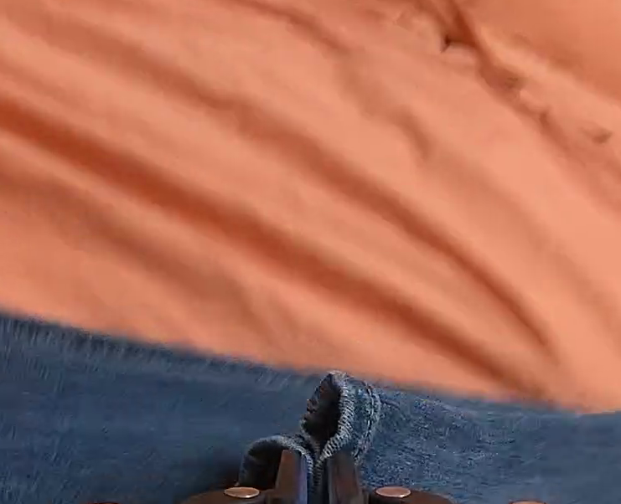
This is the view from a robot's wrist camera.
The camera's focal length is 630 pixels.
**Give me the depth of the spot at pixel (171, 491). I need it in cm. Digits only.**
18.3

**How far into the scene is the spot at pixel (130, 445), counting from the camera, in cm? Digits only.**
18.9

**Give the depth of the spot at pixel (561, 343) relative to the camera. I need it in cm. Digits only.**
35.9

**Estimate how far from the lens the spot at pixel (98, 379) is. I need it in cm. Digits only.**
19.8

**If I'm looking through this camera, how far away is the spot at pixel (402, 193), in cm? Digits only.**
39.5

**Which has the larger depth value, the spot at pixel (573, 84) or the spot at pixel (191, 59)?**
spot at pixel (573, 84)

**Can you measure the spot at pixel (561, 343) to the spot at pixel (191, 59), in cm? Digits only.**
31.7

